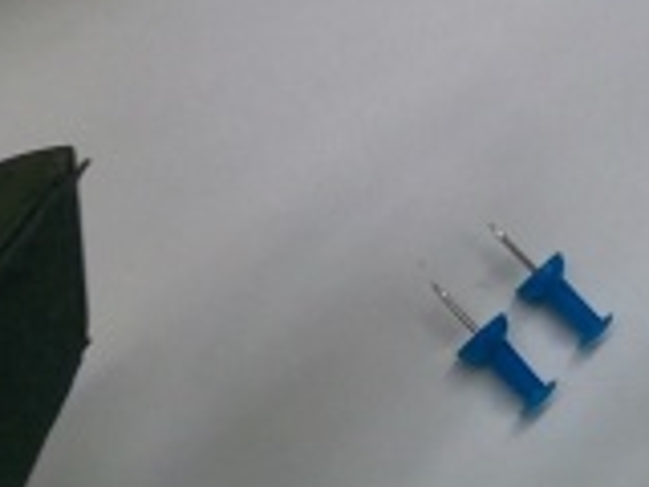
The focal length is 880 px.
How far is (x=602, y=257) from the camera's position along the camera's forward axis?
142 mm

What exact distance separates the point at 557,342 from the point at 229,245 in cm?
5.2

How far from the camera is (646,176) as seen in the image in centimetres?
15.1

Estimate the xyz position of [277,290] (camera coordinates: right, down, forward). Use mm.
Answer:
(-7, 7, 135)

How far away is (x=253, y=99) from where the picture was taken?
15.2 centimetres

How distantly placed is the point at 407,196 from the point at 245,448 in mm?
48

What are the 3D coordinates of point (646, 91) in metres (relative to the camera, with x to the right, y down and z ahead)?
(0.059, -0.028, 0.160)

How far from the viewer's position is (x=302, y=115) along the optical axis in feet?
0.495

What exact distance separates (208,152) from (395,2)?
0.162ft

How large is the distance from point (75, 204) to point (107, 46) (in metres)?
0.071

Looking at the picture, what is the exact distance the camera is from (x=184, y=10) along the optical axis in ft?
0.526

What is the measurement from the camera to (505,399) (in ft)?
0.425

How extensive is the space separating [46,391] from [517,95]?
0.103 metres

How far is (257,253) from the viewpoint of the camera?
5.41 inches

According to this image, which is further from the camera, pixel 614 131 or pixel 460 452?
pixel 614 131

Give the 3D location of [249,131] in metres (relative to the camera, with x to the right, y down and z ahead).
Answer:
(-0.013, -0.019, 0.148)

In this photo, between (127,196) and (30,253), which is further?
(127,196)

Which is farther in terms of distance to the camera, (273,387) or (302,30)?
(302,30)

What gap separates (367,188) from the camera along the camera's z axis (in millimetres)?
145

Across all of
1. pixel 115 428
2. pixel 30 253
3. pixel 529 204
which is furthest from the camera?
pixel 529 204

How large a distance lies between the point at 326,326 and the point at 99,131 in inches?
2.00

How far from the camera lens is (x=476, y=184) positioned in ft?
0.483

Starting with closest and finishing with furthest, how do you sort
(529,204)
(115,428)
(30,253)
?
(30,253) < (115,428) < (529,204)
